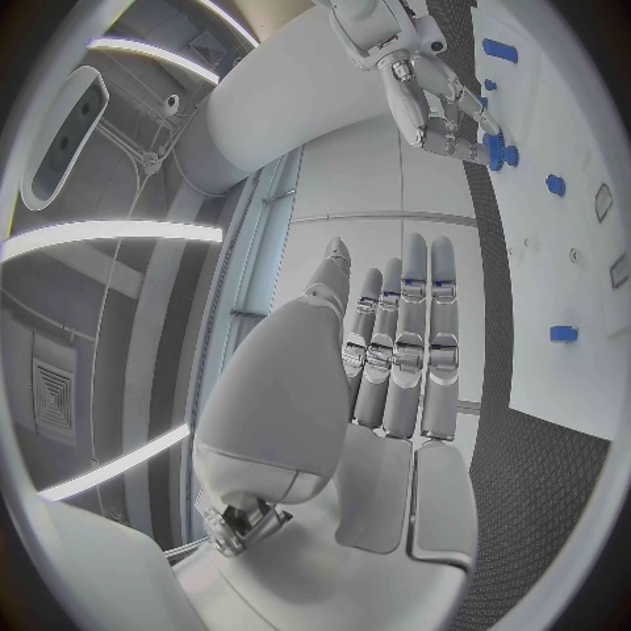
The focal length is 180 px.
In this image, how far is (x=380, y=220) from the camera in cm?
106.1

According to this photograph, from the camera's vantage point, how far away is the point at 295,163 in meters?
1.955

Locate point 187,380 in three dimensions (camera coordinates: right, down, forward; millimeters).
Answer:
(-1377, 513, 1545)

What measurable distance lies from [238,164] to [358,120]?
1231 mm

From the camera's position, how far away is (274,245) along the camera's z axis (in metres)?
1.866

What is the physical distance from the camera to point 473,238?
0.777 meters

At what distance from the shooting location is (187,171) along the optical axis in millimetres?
1462

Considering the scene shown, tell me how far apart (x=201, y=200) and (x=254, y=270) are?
1085 mm

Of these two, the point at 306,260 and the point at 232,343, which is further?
the point at 232,343

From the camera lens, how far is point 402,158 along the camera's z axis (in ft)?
3.396

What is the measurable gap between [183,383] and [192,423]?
37.9cm

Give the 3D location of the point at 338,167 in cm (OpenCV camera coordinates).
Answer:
(16.2, -99.9, 126.7)

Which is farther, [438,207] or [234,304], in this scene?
[234,304]

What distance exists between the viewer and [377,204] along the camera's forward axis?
1.080 metres

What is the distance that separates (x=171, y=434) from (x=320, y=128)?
2.452 m

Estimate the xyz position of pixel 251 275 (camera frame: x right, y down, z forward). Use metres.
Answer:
(-0.776, -0.410, 1.970)

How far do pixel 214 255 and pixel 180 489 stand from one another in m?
2.293

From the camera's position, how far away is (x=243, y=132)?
3.853 feet

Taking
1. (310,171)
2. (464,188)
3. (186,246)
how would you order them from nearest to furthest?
(464,188) < (310,171) < (186,246)

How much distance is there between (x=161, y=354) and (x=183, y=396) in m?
0.439

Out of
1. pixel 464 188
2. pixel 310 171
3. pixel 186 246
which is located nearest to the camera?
pixel 464 188

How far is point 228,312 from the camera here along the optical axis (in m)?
1.902
